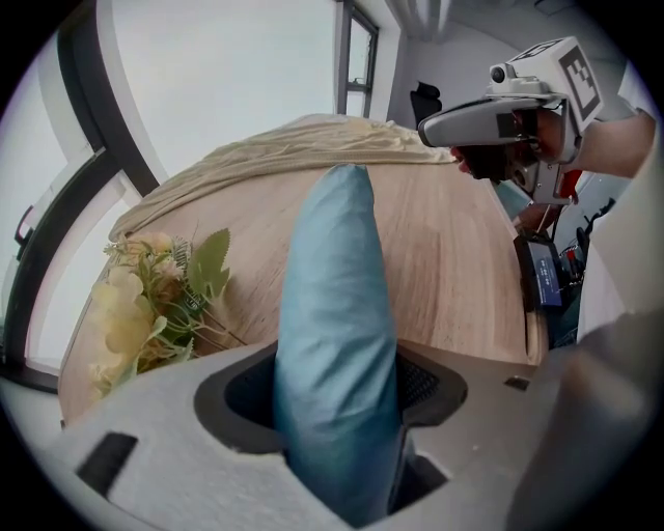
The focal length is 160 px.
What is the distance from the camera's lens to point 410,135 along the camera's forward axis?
1.307 feet

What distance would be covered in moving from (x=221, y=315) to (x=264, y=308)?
4.0 centimetres

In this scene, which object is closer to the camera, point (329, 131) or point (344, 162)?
point (344, 162)

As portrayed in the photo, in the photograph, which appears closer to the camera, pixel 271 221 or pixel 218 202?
pixel 271 221

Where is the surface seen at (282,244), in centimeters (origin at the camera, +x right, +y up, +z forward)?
(-5.3, 2.1, 16.2)

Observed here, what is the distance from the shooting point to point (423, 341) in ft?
0.380

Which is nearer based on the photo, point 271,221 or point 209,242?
point 209,242

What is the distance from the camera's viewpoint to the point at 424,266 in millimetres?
156

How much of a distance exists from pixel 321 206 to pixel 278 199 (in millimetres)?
125

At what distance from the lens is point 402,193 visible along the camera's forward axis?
0.223 metres

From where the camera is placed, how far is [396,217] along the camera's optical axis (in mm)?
194

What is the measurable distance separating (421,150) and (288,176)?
36.2cm

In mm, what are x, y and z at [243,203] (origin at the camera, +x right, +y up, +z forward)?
(-127, 87, 200)

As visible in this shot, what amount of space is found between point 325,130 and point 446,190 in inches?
14.81

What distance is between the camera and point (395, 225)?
18.5 centimetres

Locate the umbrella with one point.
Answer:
(338, 341)

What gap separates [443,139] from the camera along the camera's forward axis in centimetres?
9.2

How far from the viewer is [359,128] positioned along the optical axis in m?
0.403
